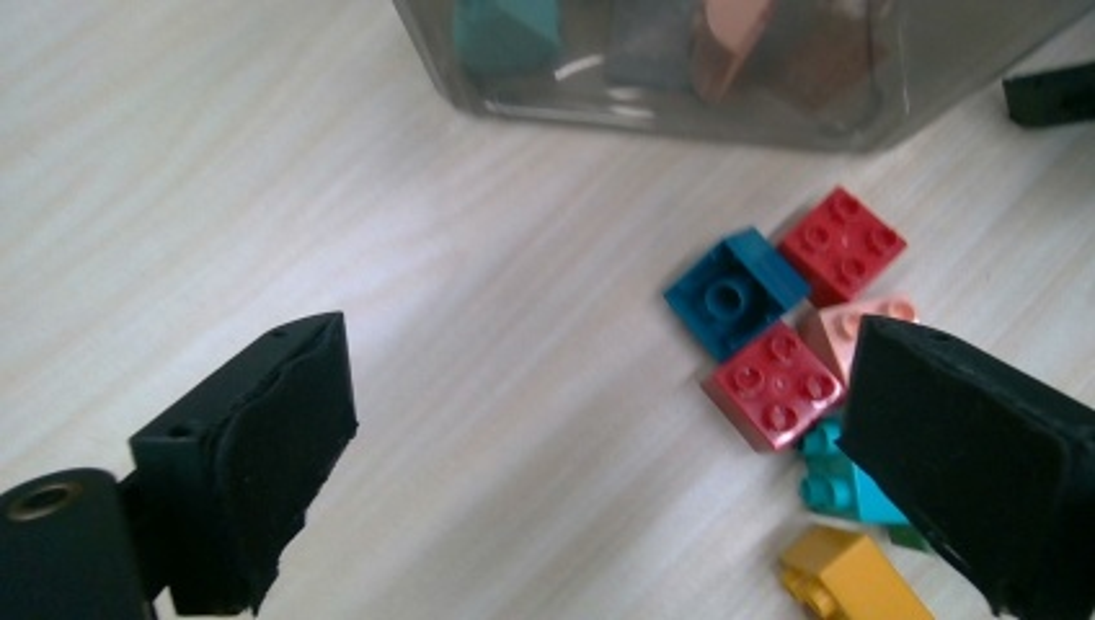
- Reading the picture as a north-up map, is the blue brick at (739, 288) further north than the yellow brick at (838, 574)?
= yes
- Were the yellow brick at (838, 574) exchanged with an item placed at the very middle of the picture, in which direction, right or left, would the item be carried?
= right
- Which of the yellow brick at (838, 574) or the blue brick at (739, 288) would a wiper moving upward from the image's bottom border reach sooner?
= the yellow brick
